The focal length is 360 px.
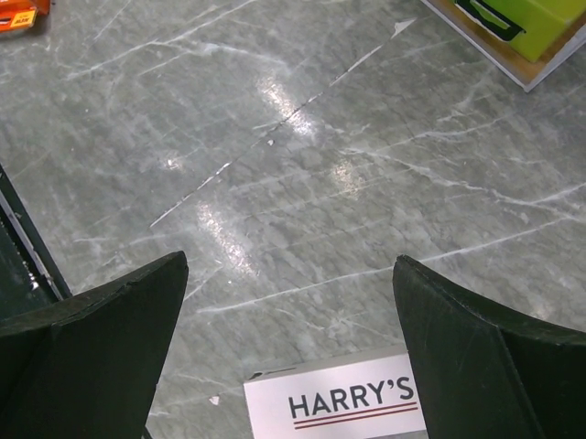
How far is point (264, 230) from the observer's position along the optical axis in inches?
13.21

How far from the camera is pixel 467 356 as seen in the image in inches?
3.22

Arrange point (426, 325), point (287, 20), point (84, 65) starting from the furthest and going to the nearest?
1. point (84, 65)
2. point (287, 20)
3. point (426, 325)

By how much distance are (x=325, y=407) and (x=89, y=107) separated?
377 mm

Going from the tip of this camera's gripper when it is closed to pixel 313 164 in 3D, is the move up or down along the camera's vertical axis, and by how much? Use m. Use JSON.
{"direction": "up", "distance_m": 0.068}

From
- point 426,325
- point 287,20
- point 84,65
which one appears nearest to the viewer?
point 426,325

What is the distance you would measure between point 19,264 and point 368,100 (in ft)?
1.298

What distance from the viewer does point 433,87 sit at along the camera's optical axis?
32.1 centimetres

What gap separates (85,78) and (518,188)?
445 mm

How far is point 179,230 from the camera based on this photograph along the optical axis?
350mm

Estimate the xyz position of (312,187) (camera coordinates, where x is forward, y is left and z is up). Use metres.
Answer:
(0.332, -0.012, 0.027)

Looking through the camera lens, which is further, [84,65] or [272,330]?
[84,65]

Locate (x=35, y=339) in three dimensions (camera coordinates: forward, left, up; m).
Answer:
(0.067, 0.049, -0.023)

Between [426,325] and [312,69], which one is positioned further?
[312,69]

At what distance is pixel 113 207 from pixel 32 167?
4.44 inches

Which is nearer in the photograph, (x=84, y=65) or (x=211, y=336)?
(x=211, y=336)

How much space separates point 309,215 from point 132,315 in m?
0.235

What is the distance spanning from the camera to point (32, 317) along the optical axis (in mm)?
82

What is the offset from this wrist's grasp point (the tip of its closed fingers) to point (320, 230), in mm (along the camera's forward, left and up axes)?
(177, -23, 7)

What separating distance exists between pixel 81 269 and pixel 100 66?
0.218m

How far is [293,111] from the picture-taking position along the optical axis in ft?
1.123

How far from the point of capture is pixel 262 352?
0.324 metres

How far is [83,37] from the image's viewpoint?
15.47 inches

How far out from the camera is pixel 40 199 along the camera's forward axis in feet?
1.254

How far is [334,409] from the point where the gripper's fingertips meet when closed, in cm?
18.4

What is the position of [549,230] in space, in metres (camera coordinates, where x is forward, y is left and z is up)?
(0.293, -0.206, -0.011)

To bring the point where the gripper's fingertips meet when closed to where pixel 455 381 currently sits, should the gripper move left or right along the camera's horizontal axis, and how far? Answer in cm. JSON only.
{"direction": "right", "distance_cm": 4.4}
